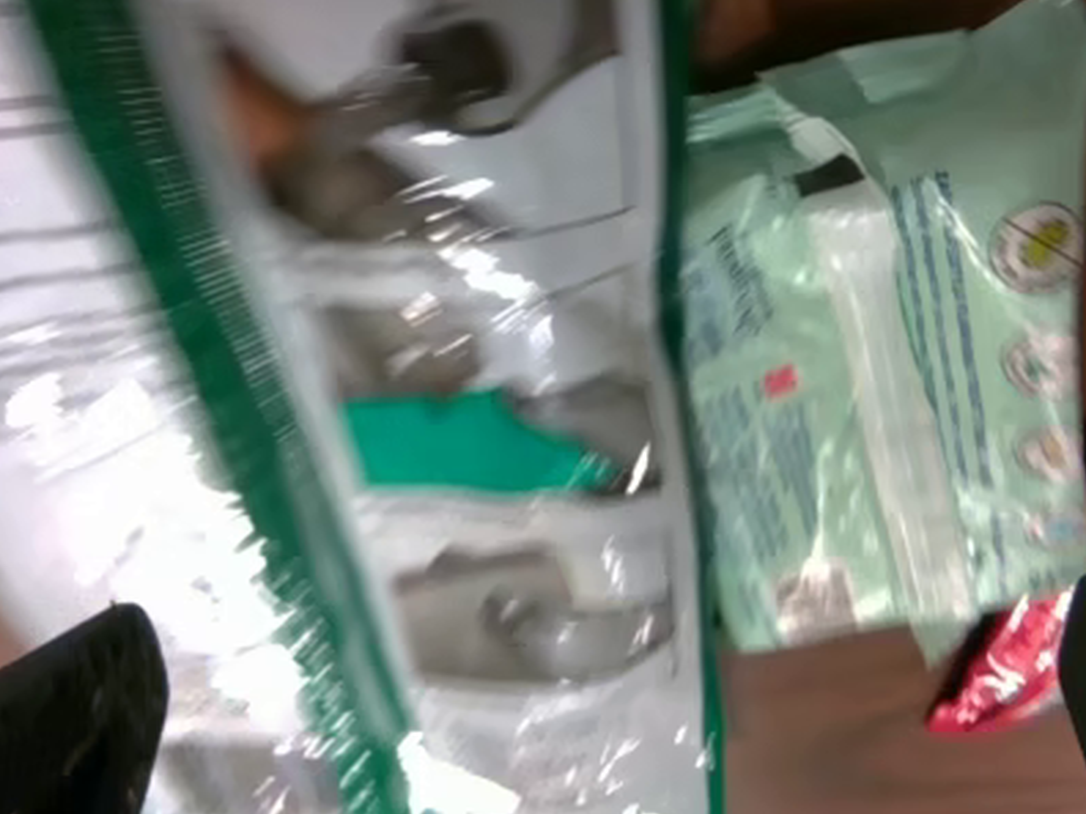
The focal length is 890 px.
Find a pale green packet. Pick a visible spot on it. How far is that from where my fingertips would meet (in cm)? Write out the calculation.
Where the fingertips would meet: at (590, 670), depth ~ 9.5 cm
Pale green packet: at (884, 198), depth ~ 12.6 cm
Forward = object depth - fingertip depth = 12.6 - 9.5 = 3.1 cm
Right of the fingertips ~ 4.1 cm
Down from the fingertips ~ -5.5 cm
Straight-line distance = sqrt(forward**2 + right**2 + down**2) = sqrt(3.1**2 + 4.1**2 + (-5.5)**2) = 7.5 cm
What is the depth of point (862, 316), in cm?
13.8
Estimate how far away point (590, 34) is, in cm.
10.7
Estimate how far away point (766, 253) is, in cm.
13.4
